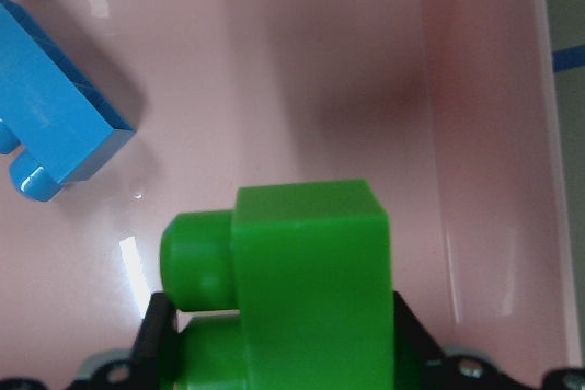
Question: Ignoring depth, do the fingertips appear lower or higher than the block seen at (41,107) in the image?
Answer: lower

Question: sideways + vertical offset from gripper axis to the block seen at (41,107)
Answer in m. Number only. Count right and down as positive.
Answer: [-0.105, -0.063]

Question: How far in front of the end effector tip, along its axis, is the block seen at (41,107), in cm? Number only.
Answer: 8.5

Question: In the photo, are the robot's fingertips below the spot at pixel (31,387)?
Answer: no

